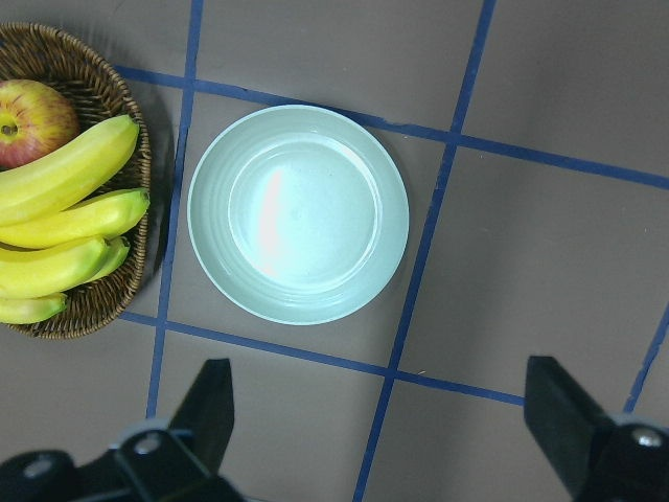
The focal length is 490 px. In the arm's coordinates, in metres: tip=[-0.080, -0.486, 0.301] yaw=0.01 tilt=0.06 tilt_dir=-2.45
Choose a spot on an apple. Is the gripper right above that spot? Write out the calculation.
Apple: pixel (30, 121)
Going straight down, the gripper lands at: (377, 214)
Gap right in the image ~ -0.268 m
Gap up in the image ~ 0.087 m
Image right, in the arm's axes = (cos(yaw), sin(yaw)) = (cos(0.01), sin(0.01)) = (1.000, 0.010)
Image up, in the arm's axes = (-sin(yaw), cos(yaw)) = (-0.010, 1.000)
Move = gap right * image right + gap up * image up = -0.268 * (1.000, 0.010) + 0.087 * (-0.010, 1.000) = (-0.269, 0.084) m
New position = tip + move = (-0.080, -0.486) + (-0.269, 0.084) = (-0.349, -0.402) m
Length of the move = sqrt((-0.269)**2 + 0.084**2) = 0.282 m
Lined up (within 0.02 m)? 0.282 >= 0.02, so no
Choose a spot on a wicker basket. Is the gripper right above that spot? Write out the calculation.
Wicker basket: pixel (89, 313)
Going straight down, the gripper lands at: (377, 214)
Gap right in the image ~ -0.274 m
Gap up in the image ~ -0.089 m
Image right, in the arm's axes = (cos(yaw), sin(yaw)) = (cos(0.01), sin(0.01)) = (1.000, 0.010)
Image up, in the arm's axes = (-sin(yaw), cos(yaw)) = (-0.010, 1.000)
Move = gap right * image right + gap up * image up = -0.274 * (1.000, 0.010) + (-0.089) * (-0.010, 1.000) = (-0.273, -0.092) m
New position = tip + move = (-0.080, -0.486) + (-0.273, -0.092) = (-0.353, -0.578) m
Length of the move = sqrt((-0.273)**2 + (-0.092)**2) = 0.288 m
Lined up (within 0.02 m)? 0.288 >= 0.02, so no
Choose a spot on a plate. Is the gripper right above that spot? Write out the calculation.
Plate: pixel (298, 213)
Going straight down, the gripper lands at: (377, 214)
Gap right in the image ~ -0.072 m
Gap up in the image ~ 0.001 m
Image right, in the arm's axes = (cos(yaw), sin(yaw)) = (cos(0.01), sin(0.01)) = (1.000, 0.010)
Image up, in the arm's axes = (-sin(yaw), cos(yaw)) = (-0.010, 1.000)
Move = gap right * image right + gap up * image up = -0.072 * (1.000, 0.010) + 0.001 * (-0.010, 1.000) = (-0.072, 0.000) m
New position = tip + move = (-0.080, -0.486) + (-0.072, 0.000) = (-0.152, -0.486) m
Length of the move = sqrt((-0.072)**2 + 0.000**2) = 0.072 m
Lined up (within 0.02 m)? 0.072 >= 0.02, so no
